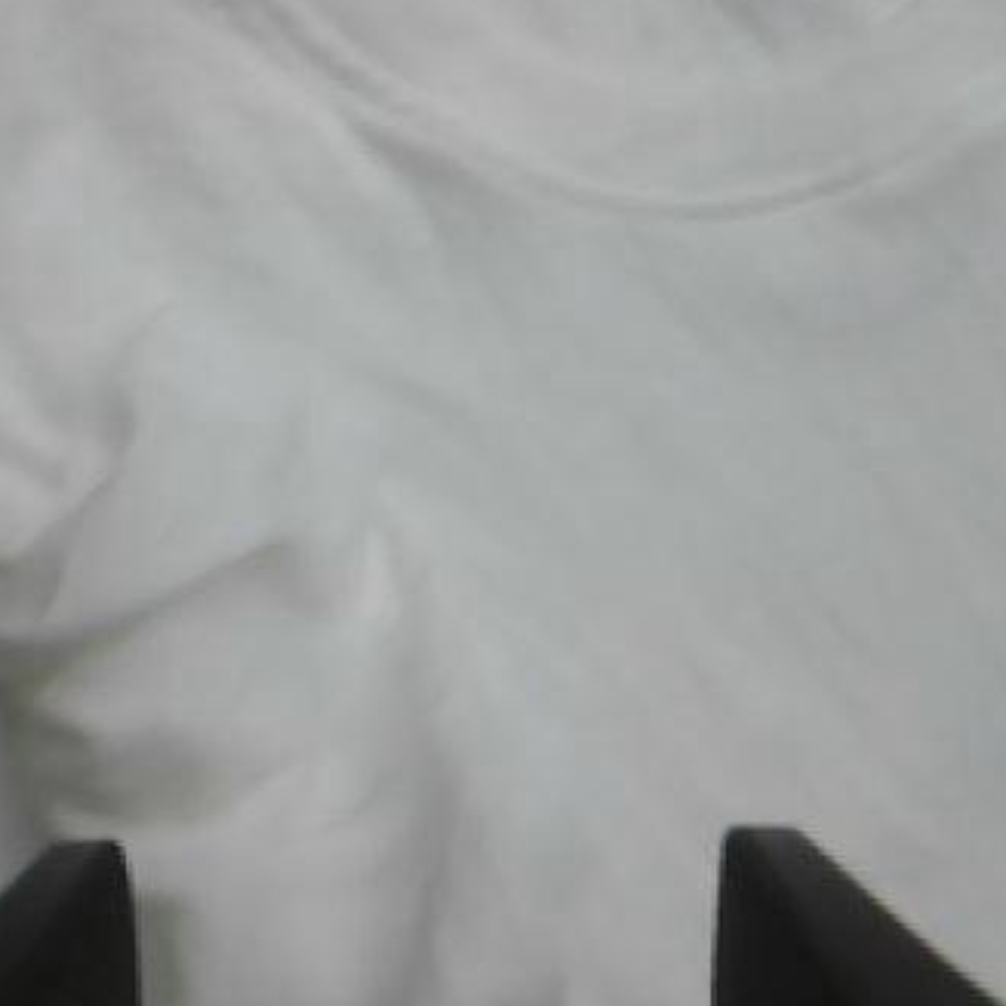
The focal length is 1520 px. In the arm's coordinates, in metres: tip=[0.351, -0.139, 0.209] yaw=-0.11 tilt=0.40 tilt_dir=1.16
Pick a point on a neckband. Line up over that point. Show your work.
Neckband: pixel (786, 139)
Where the gripper would land: (325, 746)
Error right in the image ≈ 0.081 m
Error up in the image ≈ 0.102 m
Image right, in the arm's axes = (cos(yaw), sin(yaw)) = (cos(-0.11), sin(-0.11)) = (0.994, -0.110)
Image up, in the arm's axes = (-sin(yaw), cos(yaw)) = (0.110, 0.994)
Move = error right * image right + error up * image up = 0.081 * (0.994, -0.110) + 0.102 * (0.110, 0.994) = (0.092, 0.092) m
Goal = tip + move = (0.351, -0.139) + (0.092, 0.092) = (0.443, -0.047) m
Length of the move = sqrt(0.092^2 + 0.092^2) = 0.130 m
Lined up already (within 0.02 m)? 0.130 >= 0.02, so no
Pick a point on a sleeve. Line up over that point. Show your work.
Sleeve: pixel (198, 604)
Where the gripper would land: (325, 746)
Error right in the image ≈ -0.021 m
Error up in the image ≈ 0.025 m
Image right, in the arm's axes = (cos(yaw), sin(yaw)) = (cos(-0.11), sin(-0.11)) = (0.994, -0.110)
Image up, in the arm's axes = (-sin(yaw), cos(yaw)) = (0.110, 0.994)
Move = error right * image right + error up * image up = -0.021 * (0.994, -0.110) + 0.025 * (0.110, 0.994) = (-0.018, 0.027) m
Goal = tip + move = (0.351, -0.139) + (-0.018, 0.027) = (0.333, -0.112) m
Length of the move = sqrt((-0.018)^2 + 0.027^2) = 0.032 m
Lined up already (within 0.02 m)? 0.032 >= 0.02, so no
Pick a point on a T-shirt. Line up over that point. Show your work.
T-shirt: pixel (521, 386)
Where the gripper would land: (325, 746)
Error right in the image ≈ 0.035 m
Error up in the image ≈ 0.060 m
Image right, in the arm's axes = (cos(yaw), sin(yaw)) = (cos(-0.11), sin(-0.11)) = (0.994, -0.110)
Image up, in the arm's axes = (-sin(yaw), cos(yaw)) = (0.110, 0.994)
Move = error right * image right + error up * image up = 0.035 * (0.994, -0.110) + 0.060 * (0.110, 0.994) = (0.041, 0.056) m
Goal = tip + move = (0.351, -0.139) + (0.041, 0.056) = (0.392, -0.083) m
Length of the move = sqrt(0.041^2 + 0.056^2) = 0.069 m
Lined up already (within 0.02 m)? 0.069 >= 0.02, so no
